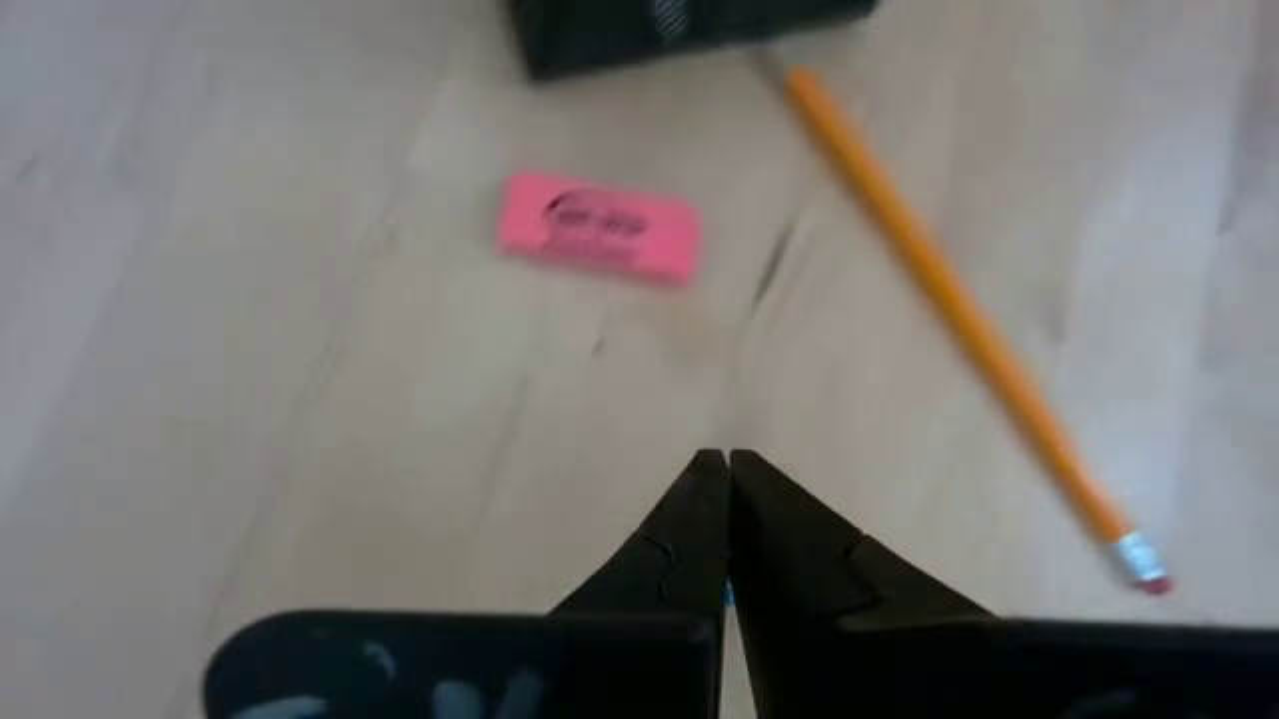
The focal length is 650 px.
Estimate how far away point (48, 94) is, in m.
0.149
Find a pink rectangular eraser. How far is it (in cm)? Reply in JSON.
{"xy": [574, 222], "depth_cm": 16.7}
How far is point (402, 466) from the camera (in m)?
0.155
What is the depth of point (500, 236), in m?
0.163
